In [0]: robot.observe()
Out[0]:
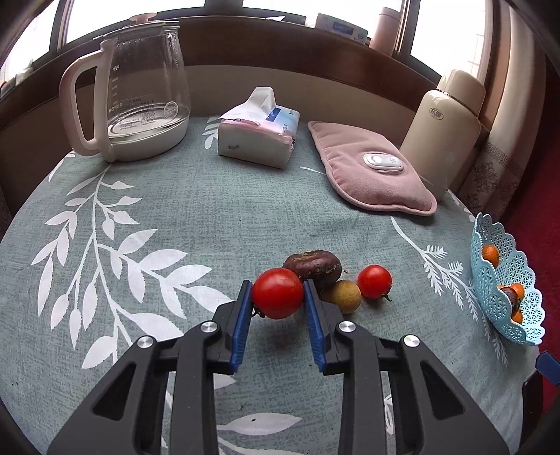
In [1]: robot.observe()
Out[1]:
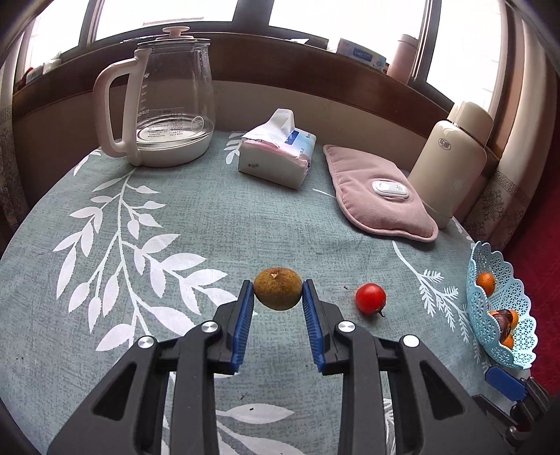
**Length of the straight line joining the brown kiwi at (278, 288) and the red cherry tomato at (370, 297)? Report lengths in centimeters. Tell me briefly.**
9.4 centimetres

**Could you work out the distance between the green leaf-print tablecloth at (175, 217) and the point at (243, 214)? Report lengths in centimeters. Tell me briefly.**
~7.1 centimetres

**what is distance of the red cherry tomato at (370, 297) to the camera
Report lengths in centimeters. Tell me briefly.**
Maybe 16.1 centimetres.

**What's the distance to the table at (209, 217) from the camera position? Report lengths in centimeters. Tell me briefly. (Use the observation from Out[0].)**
Estimated at 17.8 centimetres.

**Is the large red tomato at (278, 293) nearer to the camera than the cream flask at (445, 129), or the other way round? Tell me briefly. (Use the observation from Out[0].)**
Should be the large red tomato.

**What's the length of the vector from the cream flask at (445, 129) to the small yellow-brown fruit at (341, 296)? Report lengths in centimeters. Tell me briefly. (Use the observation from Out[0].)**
roughly 31.7 centimetres

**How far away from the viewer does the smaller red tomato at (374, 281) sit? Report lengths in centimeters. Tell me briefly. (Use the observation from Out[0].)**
The depth is 14.5 centimetres.

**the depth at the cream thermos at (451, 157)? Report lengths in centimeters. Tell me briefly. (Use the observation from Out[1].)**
Depth: 25.4 centimetres.

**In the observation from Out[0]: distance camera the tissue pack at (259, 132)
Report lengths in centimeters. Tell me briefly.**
About 23.3 centimetres from the camera.

